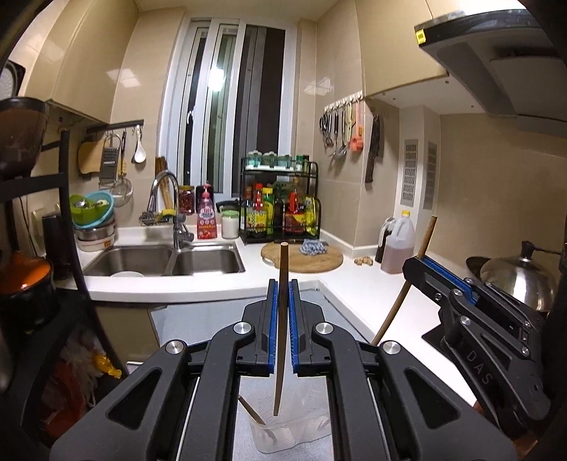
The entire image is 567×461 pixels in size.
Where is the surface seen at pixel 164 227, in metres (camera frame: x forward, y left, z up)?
(1.036, 0.635, 0.016)

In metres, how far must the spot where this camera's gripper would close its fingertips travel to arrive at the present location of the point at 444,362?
0.470

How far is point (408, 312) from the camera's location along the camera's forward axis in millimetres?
520

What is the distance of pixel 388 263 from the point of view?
0.780 m

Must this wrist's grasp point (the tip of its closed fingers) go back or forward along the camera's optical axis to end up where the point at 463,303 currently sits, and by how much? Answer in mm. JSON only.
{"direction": "back", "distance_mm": 49}

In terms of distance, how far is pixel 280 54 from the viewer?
41.36 inches

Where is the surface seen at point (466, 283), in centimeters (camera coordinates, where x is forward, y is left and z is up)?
(10.2, -11.9, -3.4)

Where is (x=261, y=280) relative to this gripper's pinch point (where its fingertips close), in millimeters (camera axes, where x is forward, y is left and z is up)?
(573, 74, -127)

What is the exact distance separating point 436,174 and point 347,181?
16.55 inches

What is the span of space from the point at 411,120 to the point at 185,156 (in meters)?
1.173

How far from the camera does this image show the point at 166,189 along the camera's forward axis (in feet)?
3.315

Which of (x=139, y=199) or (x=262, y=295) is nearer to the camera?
(x=262, y=295)

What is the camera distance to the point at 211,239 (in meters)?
1.083

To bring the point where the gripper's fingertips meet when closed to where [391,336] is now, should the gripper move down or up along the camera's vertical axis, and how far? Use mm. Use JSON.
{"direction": "down", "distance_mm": 218}

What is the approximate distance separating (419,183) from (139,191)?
1.333 metres

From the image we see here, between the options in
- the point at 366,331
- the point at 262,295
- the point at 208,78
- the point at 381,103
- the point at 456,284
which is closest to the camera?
the point at 456,284

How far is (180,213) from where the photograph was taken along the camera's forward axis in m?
1.029

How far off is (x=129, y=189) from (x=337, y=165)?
41.86 inches

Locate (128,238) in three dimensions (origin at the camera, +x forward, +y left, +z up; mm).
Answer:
(966, 844, -41)

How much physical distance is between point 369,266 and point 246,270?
48.7cm

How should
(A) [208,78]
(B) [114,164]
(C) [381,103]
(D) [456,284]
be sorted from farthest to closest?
(A) [208,78], (B) [114,164], (C) [381,103], (D) [456,284]

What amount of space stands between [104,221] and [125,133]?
47.4 cm

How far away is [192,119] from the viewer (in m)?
1.054

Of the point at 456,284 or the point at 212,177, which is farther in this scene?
the point at 212,177

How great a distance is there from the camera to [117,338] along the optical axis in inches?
21.47

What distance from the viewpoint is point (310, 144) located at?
1.188 m

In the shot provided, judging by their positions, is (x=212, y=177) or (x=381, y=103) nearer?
(x=381, y=103)
